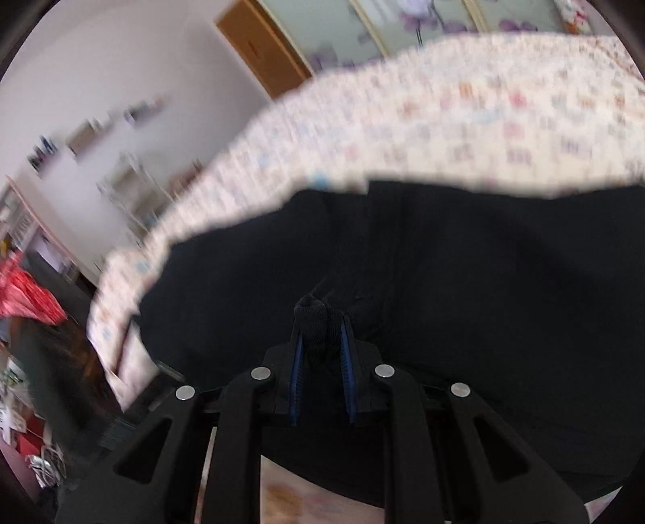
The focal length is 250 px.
depth order pixel x=273, y=91 vs pixel x=406, y=100 - farther = Pixel x=273, y=91.
pixel x=450, y=201 depth estimate = 147 mm.
greater camera distance (pixel x=223, y=90, pixel x=458, y=162) = Pixel x=223, y=90.
pixel x=431, y=391 depth from viewpoint = 67 mm.
pixel x=408, y=273 camera depth = 134 mm.
